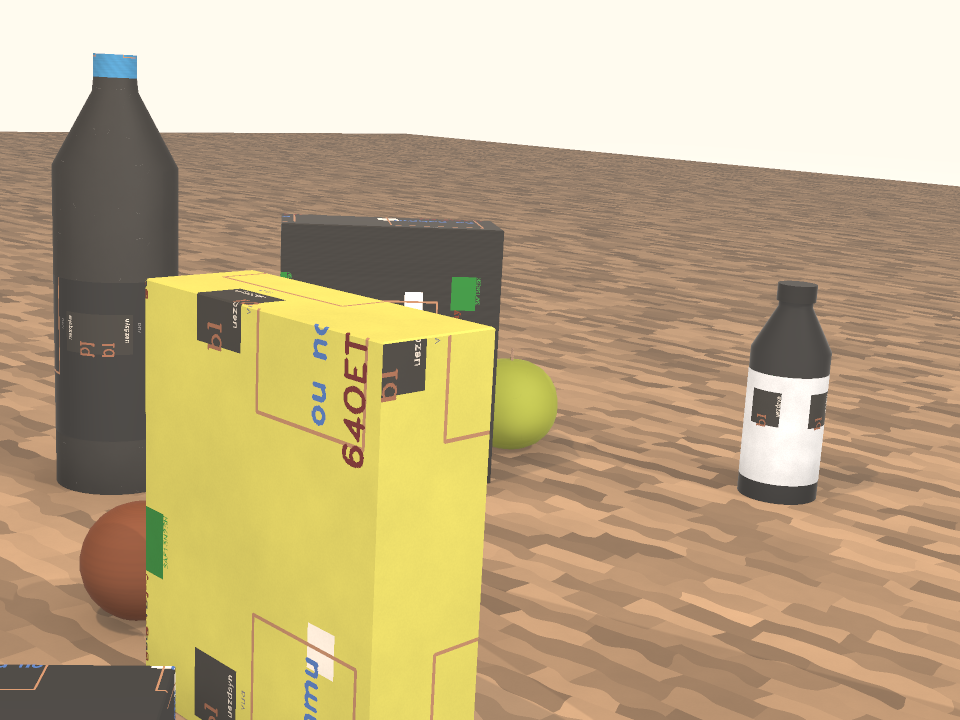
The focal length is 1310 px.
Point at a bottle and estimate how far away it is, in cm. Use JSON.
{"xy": [786, 402], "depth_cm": 99.2}
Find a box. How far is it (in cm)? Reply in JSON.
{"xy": [313, 500], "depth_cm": 53.7}
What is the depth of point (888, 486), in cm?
107.1
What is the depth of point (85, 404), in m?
0.94
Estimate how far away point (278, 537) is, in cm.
55.8
